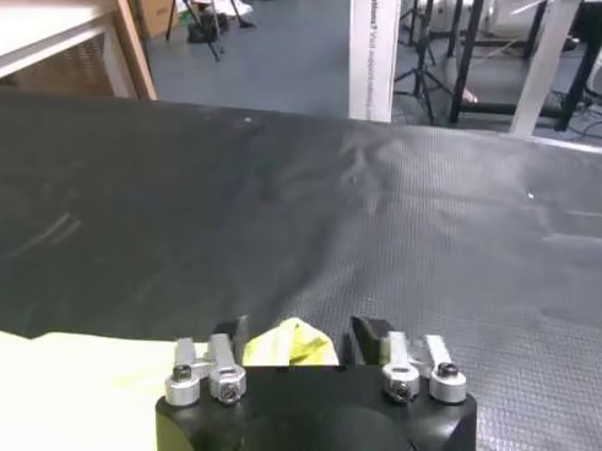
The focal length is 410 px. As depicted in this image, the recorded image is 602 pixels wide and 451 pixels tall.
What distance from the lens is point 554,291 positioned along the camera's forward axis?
255mm

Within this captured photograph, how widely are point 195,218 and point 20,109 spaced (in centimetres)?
36.4

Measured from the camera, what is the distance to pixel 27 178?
0.379 meters

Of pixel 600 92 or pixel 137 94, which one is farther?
pixel 600 92

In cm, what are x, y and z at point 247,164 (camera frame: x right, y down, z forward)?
(-5.1, -5.7, 38.1)

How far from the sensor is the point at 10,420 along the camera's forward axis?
0.647 feet

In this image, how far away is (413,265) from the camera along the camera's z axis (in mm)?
276

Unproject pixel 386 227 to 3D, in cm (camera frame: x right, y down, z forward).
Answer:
(6.4, 0.2, 30.6)

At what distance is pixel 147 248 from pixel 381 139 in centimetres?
24.5

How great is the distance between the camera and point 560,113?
81.61 inches

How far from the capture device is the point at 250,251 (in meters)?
0.292

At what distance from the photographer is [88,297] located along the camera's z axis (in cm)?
26.5

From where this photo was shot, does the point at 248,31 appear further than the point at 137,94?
Yes

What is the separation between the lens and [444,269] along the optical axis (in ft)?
0.894

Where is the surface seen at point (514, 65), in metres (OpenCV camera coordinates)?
(1.368, -1.027, 2.666)

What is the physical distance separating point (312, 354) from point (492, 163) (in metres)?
0.243

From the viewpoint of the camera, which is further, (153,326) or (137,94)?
(137,94)

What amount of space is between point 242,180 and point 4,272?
0.197 m

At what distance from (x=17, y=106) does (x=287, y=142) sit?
0.382m

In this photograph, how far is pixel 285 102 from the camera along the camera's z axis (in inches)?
97.95

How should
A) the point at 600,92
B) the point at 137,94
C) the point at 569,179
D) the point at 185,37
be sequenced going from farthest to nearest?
1. the point at 185,37
2. the point at 600,92
3. the point at 137,94
4. the point at 569,179

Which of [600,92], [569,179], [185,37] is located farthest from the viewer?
[185,37]

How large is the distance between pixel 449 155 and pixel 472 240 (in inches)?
4.55
